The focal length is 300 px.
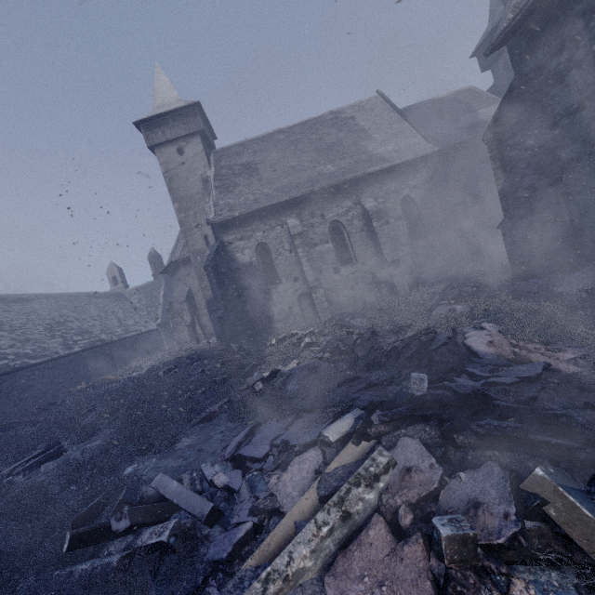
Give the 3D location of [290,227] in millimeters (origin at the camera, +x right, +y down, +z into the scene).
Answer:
(-378, -3804, 16125)

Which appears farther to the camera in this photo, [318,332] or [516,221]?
[318,332]

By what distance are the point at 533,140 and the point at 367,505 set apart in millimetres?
10759

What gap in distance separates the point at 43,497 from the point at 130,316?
30.5 meters

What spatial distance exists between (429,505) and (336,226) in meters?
16.1

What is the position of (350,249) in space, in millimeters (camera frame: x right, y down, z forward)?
(3054, -2784, 17297)

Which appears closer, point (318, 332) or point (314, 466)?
point (314, 466)

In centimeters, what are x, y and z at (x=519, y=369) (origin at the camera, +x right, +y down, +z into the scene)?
(273, 89, 366)

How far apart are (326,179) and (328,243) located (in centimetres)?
356

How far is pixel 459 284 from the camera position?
1074cm

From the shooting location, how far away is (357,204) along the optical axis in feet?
55.3

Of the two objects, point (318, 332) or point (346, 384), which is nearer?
point (346, 384)

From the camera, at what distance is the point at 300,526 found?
265 centimetres

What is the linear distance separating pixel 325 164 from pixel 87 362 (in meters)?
21.3

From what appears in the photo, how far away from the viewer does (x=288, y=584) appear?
2.20 meters

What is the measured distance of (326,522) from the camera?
2.40m

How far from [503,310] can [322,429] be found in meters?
5.25

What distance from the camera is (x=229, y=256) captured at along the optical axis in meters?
16.9

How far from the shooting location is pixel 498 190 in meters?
9.33

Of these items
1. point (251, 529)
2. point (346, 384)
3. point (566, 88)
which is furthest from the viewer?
point (566, 88)

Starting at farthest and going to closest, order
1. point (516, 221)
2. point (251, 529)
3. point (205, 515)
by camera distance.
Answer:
point (516, 221), point (205, 515), point (251, 529)

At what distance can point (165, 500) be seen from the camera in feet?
13.4

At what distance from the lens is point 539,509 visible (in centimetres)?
183
